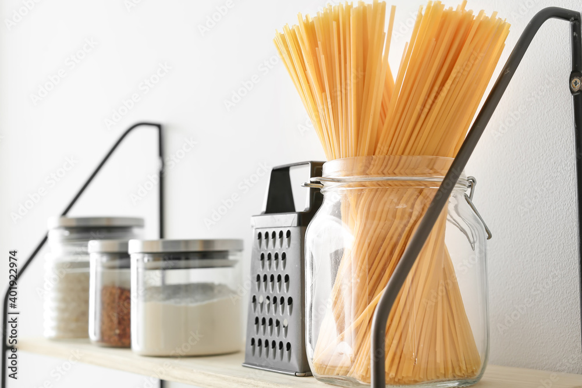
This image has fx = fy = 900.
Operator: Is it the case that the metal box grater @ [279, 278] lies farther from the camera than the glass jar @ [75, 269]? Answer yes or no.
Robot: No.
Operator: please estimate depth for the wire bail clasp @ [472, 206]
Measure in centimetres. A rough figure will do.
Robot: 63 centimetres.
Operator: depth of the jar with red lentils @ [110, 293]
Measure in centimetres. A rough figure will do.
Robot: 83 centimetres.
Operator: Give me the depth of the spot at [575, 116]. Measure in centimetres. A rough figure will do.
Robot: 63 centimetres.
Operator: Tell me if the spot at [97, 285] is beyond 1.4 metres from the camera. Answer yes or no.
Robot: No.
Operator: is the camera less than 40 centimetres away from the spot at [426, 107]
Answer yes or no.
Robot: No.
